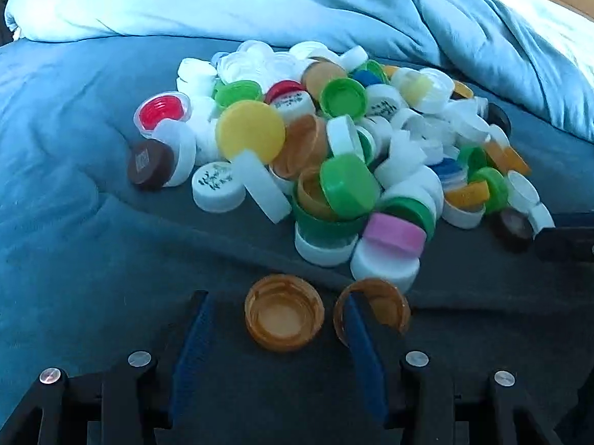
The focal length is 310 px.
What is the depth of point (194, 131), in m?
0.173
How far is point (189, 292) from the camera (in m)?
0.128
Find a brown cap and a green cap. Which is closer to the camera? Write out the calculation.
Brown cap: pixel (150, 166), depth ≈ 16.6 cm
Green cap: pixel (349, 186), depth ≈ 13.2 cm
Compare the depths: 13.2 < 16.6
Closer: green cap
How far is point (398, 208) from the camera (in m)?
0.140
